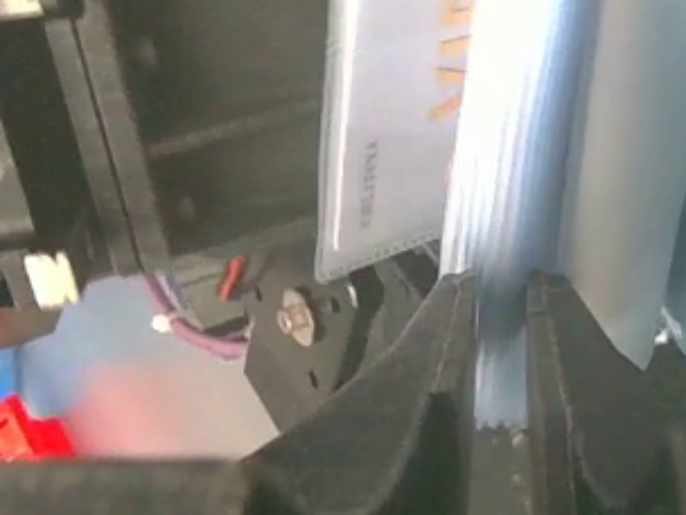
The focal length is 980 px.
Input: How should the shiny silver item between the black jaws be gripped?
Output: Gently, without crushing it.
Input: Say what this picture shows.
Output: It is a close-up of black gripper jaws around a shiny silver item, with a pale printed item and dark machine parts nearby.
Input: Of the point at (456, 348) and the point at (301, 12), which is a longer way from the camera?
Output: the point at (301, 12)
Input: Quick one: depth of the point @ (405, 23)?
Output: 15.2 centimetres
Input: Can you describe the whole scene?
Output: Black gripper jaws reach in from the bottom around a shiny, silvery item, with a smooth grey piece to its right and a pale item with orange lettering to its left. Behind them are dark machine parts with a bolt and a purplish cable. A pale grey surface and something bright red can be seen at the lower left.
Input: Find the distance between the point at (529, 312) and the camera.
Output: 13.1 centimetres
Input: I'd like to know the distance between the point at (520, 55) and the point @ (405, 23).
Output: 3.1 centimetres
